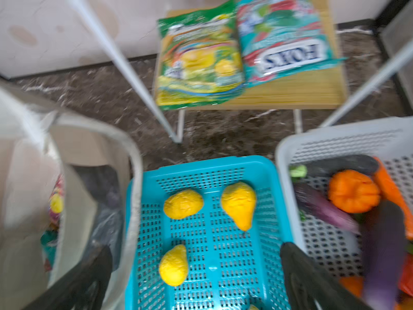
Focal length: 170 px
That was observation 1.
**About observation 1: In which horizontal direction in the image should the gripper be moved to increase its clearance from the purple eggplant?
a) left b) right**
a)

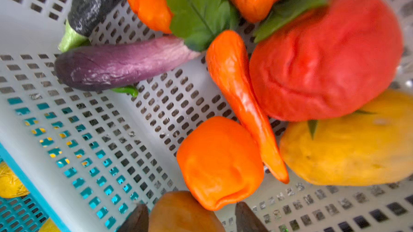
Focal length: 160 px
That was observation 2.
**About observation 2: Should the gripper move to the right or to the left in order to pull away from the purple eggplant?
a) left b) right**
b)

